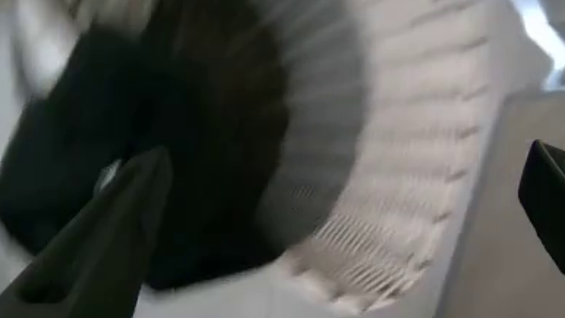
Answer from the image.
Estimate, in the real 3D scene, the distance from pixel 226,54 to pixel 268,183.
7.6 in
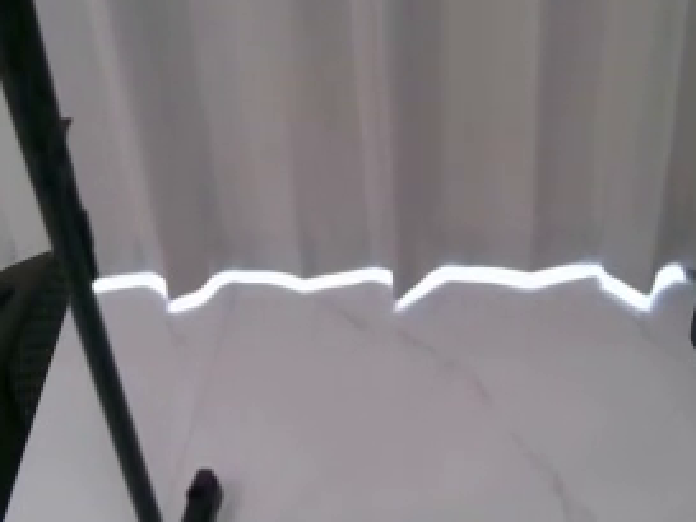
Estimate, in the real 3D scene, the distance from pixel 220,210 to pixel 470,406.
23.3 in
